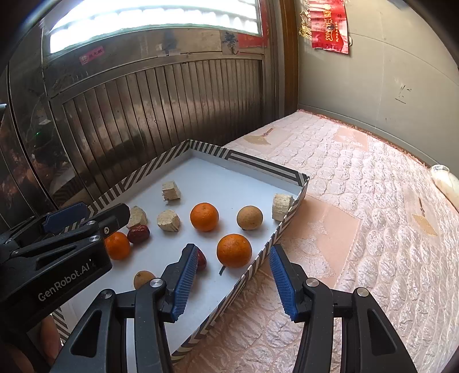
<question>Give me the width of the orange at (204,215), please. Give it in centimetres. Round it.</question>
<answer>3 centimetres</answer>
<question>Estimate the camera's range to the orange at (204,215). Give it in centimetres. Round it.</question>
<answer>18 centimetres</answer>
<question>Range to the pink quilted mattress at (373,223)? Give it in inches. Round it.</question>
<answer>7 inches</answer>
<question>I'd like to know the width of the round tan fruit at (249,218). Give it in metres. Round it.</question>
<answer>0.03 metres</answer>
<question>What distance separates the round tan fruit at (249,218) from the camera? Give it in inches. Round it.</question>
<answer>7 inches</answer>
